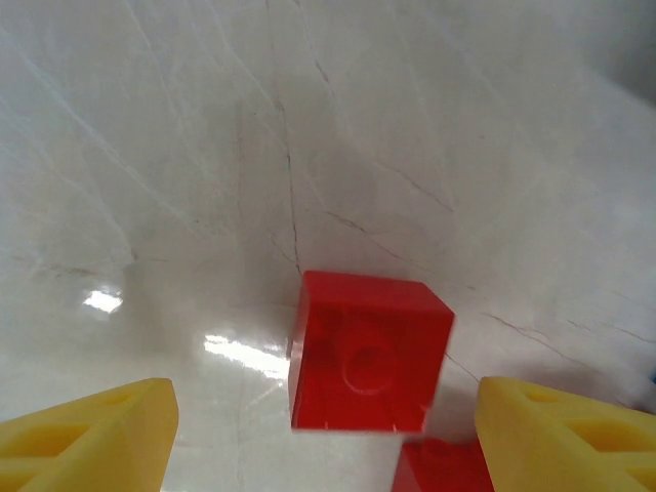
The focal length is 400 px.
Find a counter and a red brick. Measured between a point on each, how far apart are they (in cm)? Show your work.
Counter: pixel (309, 123), depth ~ 9.4 cm
Red brick: pixel (369, 353), depth ~ 8.6 cm
Offset in the image plane ~ 5.3 cm
Depth offset = 9.4 - 8.6 = 0.8 cm
Distance = sqrt(offset in the image plane**2 + depth offset**2) = sqrt(5.3**2 + 0.8**2) = 5.4 cm
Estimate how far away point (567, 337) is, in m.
0.120
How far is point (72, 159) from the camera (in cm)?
9.0
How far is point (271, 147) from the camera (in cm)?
9.4
